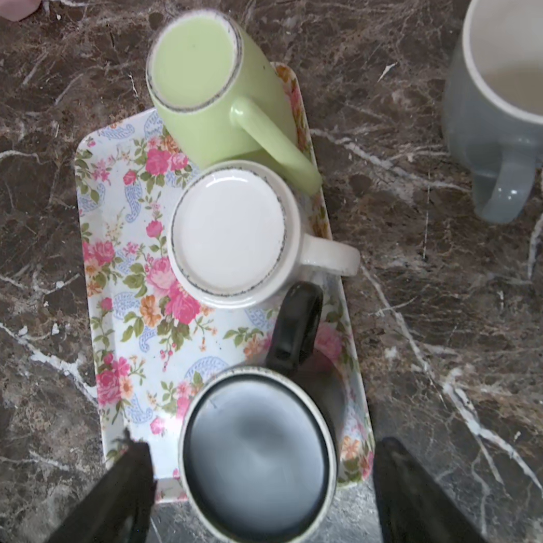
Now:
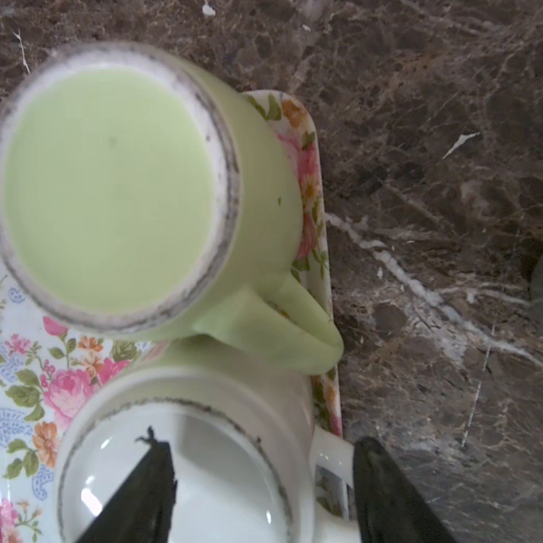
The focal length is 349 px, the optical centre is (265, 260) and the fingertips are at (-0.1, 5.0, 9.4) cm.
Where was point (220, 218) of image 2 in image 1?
[235, 56]
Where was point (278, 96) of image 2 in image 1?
[273, 64]
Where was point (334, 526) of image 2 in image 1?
[319, 241]
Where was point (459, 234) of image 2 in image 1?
[396, 122]
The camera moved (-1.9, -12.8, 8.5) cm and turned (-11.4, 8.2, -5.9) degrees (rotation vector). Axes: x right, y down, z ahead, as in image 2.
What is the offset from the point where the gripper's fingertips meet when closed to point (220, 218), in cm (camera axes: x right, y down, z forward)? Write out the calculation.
In image 1: (235, 56)
Lens distortion: small, but non-square pixels can throw off triangulation
Depth by eye ≈ 7.1 cm
Right of the camera = (x - centre x) × depth / focal length = (220 - 265) × 7.1 / 349 = -0.9 cm
Down from the camera = (y - centre y) × depth / focal length = (218 - 260) × 7.1 / 349 = -0.9 cm
Offset = (right, down, depth) - fingertips = (-0.9, -0.9, 7.1) - (-0.1, 5.0, 9.4) = (-0.8, -5.9, -2.3) cm
Between the fingers? no
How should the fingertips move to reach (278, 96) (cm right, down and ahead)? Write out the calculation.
In image 1: (273, 64)
Lens distortion: small, but non-square pixels can throw off triangulation
Depth by eye ≈ 15.6 cm
Right of the camera ≈ 0.6 cm
Down from the camera ≈ -6.9 cm
Offset = (right, down, depth) - fingertips = (0.6, -6.9, 15.6) - (-0.1, 5.0, 9.4) = (0.7, -11.9, 6.2) cm
Between the fingers? no
